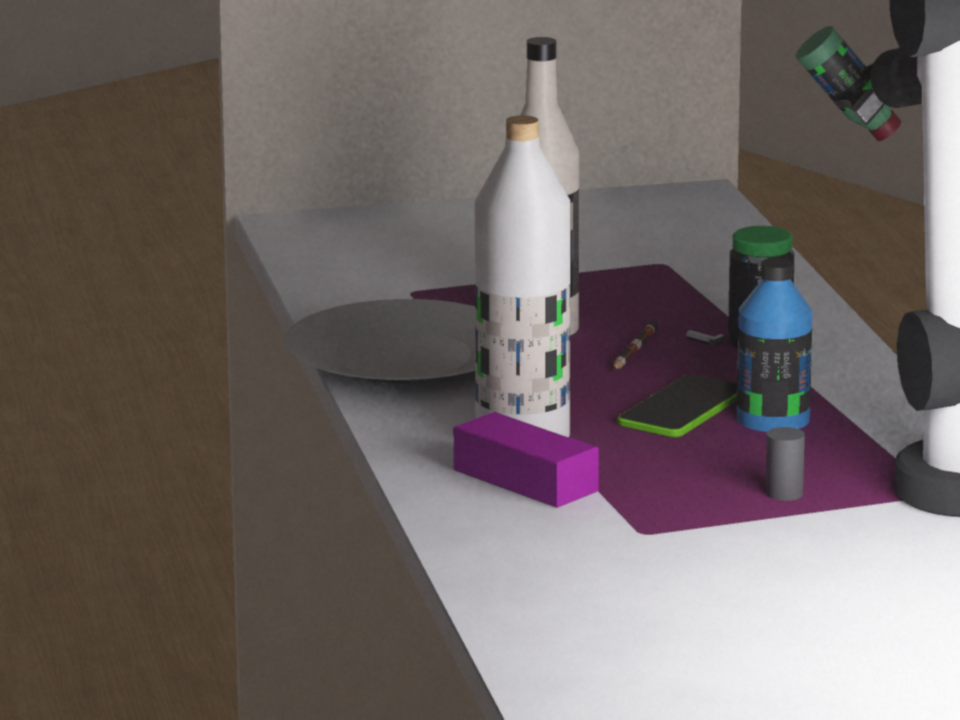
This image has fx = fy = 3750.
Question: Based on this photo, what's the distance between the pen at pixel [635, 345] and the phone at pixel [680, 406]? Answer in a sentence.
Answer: Measured in 3D, the distance from the pen at pixel [635, 345] to the phone at pixel [680, 406] is 17 centimetres.

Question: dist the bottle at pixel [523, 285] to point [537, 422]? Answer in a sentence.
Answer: A straight line from the bottle at pixel [523, 285] to point [537, 422] would be 14 centimetres long.

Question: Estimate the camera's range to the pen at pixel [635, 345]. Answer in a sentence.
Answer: Looking through the camera, the pen at pixel [635, 345] is about 374 centimetres away.

